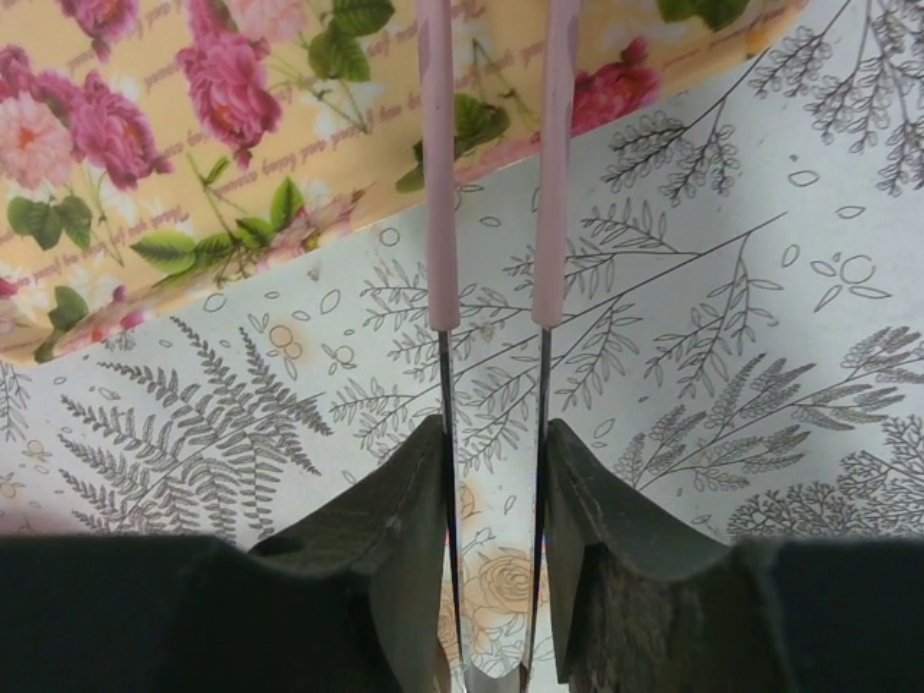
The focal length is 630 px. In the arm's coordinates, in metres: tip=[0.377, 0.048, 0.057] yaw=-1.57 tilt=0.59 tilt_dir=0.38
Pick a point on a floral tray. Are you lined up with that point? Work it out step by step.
Floral tray: pixel (143, 145)
Where the gripper would land: (535, 361)
Error right in the picture ≈ -0.127 m
Error up in the picture ≈ 0.065 m
Picture right, in the arm's axes = (cos(yaw), sin(yaw)) = (cos(-1.57), sin(-1.57)) = (0.001, -1.000)
Picture up, in the arm's axes = (-sin(yaw), cos(yaw)) = (1.000, 0.001)
Move = error right × picture right + error up × picture up = -0.127 × (0.001, -1.000) + 0.065 × (1.000, 0.001) = (0.065, 0.127) m
New position = tip + move = (0.377, 0.048) + (0.065, 0.127) = (0.442, 0.175) m
Length of the move = √(0.065² + 0.127²) = 0.143 m
Lined up (within 0.02 m)? 0.143 ≥ 0.02, so no
